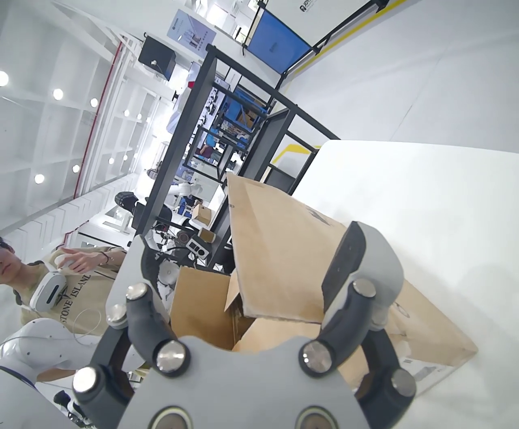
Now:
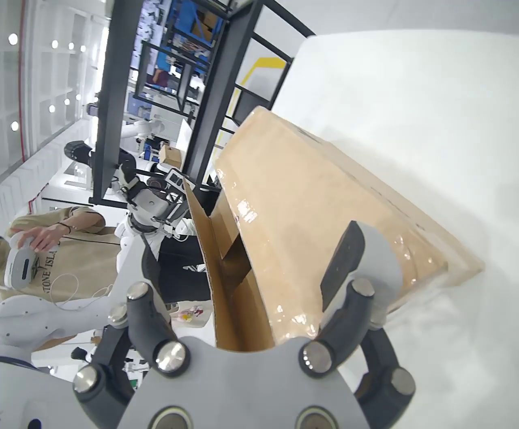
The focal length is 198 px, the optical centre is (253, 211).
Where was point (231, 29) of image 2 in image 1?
[269, 127]
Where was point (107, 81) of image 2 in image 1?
[170, 154]
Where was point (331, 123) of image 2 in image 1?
[345, 207]
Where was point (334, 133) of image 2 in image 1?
[348, 216]
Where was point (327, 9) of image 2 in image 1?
[349, 111]
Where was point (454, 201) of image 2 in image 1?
[451, 286]
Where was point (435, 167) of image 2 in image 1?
[433, 255]
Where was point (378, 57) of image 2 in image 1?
[384, 160]
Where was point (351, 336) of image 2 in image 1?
on the gripper
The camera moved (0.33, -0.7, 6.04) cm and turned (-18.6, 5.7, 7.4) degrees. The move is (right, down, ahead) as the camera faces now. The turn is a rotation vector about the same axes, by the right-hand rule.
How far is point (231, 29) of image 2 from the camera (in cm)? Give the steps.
In image 1: (269, 127)
Lens distortion: too large to triangulate
Depth: about 70.0 cm
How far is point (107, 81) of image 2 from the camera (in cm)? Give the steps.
In image 1: (170, 154)
Lens distortion: too large to triangulate
Depth: about 52.8 cm
